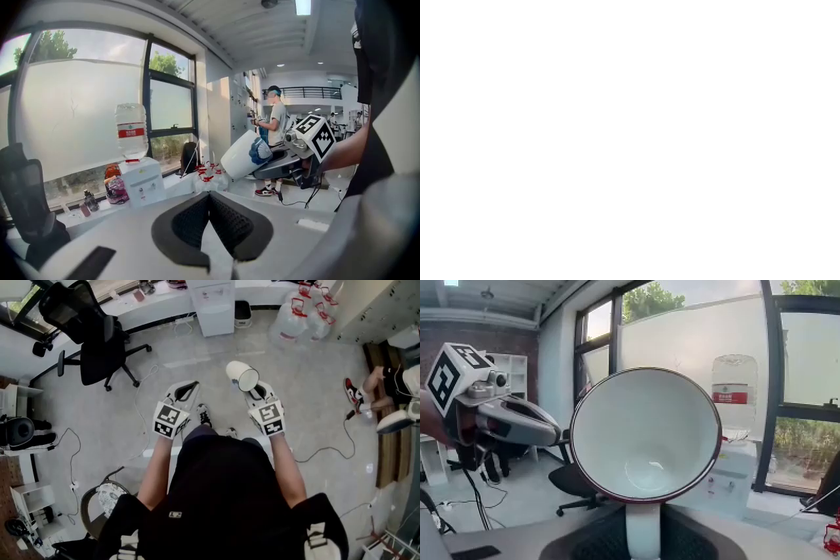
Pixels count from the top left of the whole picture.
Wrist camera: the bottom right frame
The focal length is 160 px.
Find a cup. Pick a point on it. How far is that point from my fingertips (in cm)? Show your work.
Where the fingertips would meet: at (641, 498), depth ≈ 10.7 cm
Cup: at (644, 436), depth ≈ 8.9 cm
Ahead = object depth − fingertip depth = 8.9 − 10.7 = -1.8 cm
Right of the fingertips ≈ 0.3 cm
Down from the fingertips ≈ -4.6 cm
Distance = √(ahead² + right² + down²) = √((-1.8)² + 0.3² + (-4.6)²) = 4.9 cm
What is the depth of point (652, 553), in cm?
7.0
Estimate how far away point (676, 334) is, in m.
1.514
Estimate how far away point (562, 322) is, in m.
2.208
